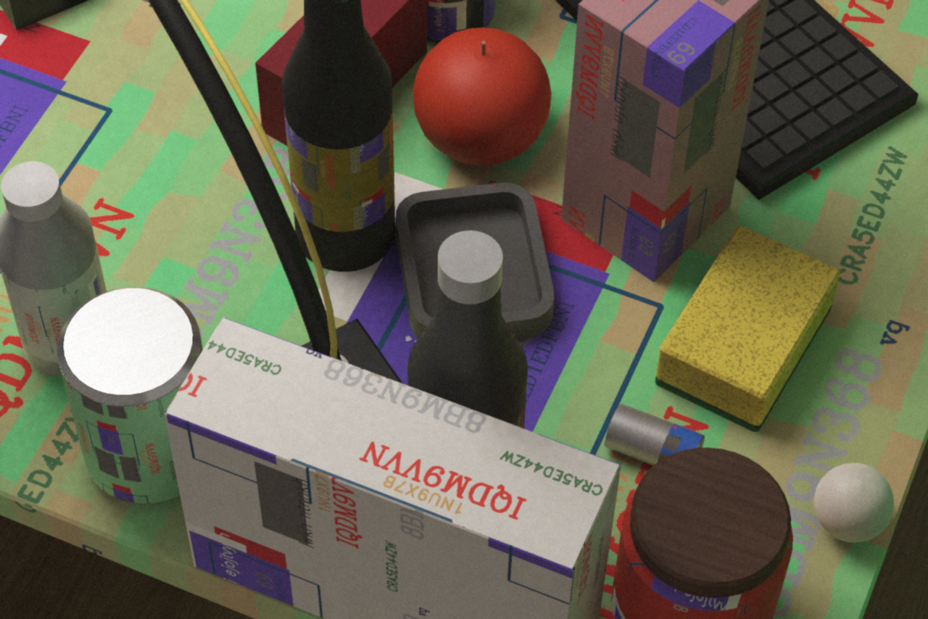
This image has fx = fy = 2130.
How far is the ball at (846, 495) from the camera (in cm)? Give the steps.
Actual span ≈ 4.2 cm
Edge pixels: (825, 474), (882, 530)
Apparent span = √((882 − 825)² + (530 − 474)²) = 80 px
Depth = focal length × actual span / apparent span = 2130 × 4.2 / 80 = 111.8 cm
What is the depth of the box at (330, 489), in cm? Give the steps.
Actual span ≈ 23.8 cm
Edge pixels: (166, 428), (603, 590)
Apparent span = √((603 − 166)² + (590 − 428)²) = 466 px
Depth = focal length × actual span / apparent span = 2130 × 23.8 / 466 = 108.8 cm
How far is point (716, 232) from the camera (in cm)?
128.0
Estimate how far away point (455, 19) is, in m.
1.343
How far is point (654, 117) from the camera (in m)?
1.147
